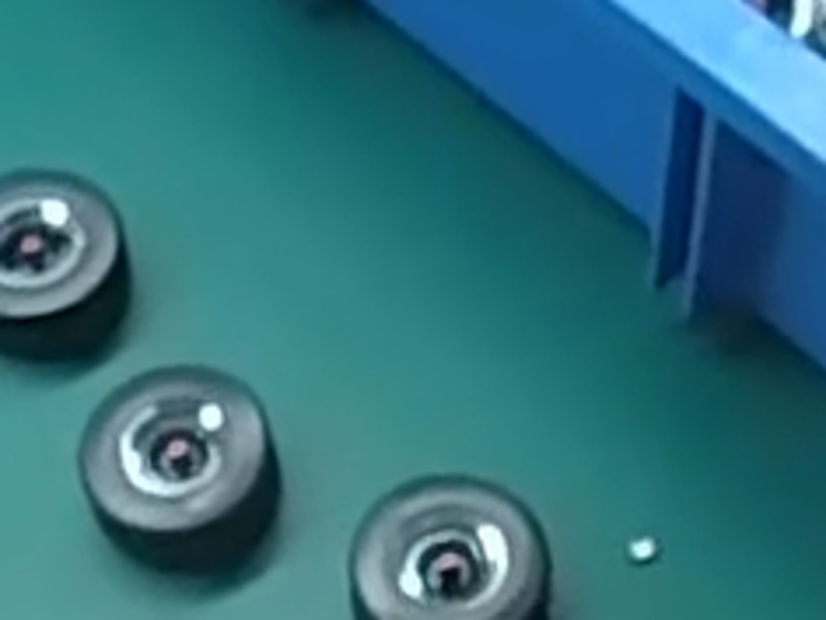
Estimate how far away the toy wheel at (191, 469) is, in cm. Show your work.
Edges: (184, 366), (184, 573)
True size ≈ 4.1 cm
Size in the image = 573 - 366 = 207 px
Focal length ≈ 2280 px
Distance from the camera = focal length × true size / size in the image = 2280 × 4.1 / 207 = 45.2 cm
